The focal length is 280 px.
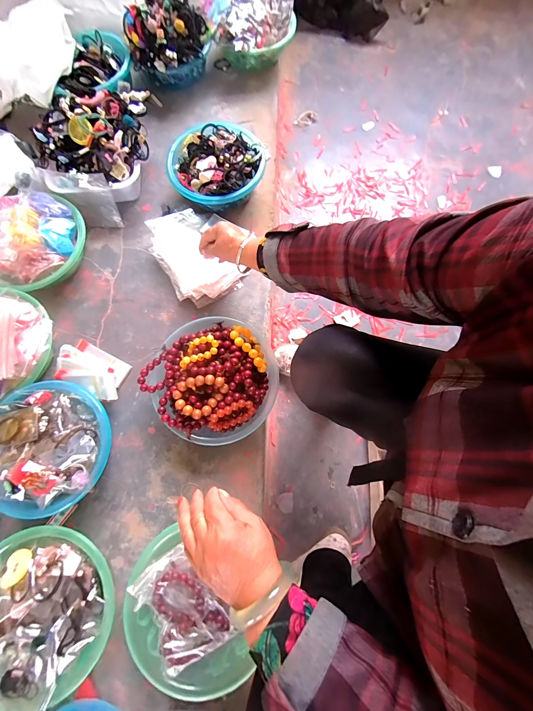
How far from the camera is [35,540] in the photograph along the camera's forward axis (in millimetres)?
454

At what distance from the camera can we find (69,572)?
44.1cm

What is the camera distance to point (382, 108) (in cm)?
104.6

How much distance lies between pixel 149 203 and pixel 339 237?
1.953ft

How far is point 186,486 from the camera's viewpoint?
53.5 cm

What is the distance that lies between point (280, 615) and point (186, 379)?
349mm

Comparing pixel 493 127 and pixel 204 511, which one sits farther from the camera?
pixel 493 127

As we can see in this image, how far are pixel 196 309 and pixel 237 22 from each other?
78.4cm

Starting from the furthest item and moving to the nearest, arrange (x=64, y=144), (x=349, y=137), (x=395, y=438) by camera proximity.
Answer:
(x=349, y=137), (x=64, y=144), (x=395, y=438)

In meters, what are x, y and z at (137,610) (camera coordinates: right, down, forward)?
(-0.204, 0.404, 0.436)

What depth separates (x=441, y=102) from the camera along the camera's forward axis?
107.9 cm

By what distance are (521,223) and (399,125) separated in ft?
3.986

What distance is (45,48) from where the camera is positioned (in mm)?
708

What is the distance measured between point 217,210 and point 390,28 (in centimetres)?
128.8

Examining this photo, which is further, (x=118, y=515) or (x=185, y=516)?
(x=118, y=515)

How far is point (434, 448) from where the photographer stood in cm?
22.9

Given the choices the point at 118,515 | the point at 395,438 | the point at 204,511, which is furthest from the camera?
the point at 118,515

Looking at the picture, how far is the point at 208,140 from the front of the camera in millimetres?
634

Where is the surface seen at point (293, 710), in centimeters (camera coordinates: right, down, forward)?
(2.2, 28.4, 22.0)

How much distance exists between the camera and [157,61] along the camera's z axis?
0.708m

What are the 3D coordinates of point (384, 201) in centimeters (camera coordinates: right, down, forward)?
(40.0, -52.3, 93.4)

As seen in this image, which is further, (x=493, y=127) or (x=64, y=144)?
(x=493, y=127)

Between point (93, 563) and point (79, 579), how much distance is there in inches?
1.01
